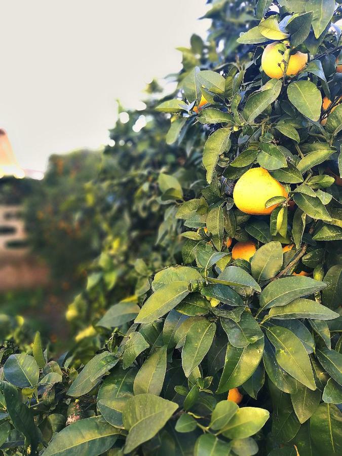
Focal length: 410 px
I'm wondering how far the bright yellow orange at [257, 191] is from the green leaf at [288, 290]. -> approx. 6.3 inches
What's the end-to-end length of the green leaf at [288, 290]? -> approx. 3.3 inches
From this photo, how wide is the bright yellow orange at [257, 191]? -> approx. 2.8 inches
Could you figure out which of the bright yellow orange at [257, 191] and the green leaf at [288, 290] is farther away? -> the bright yellow orange
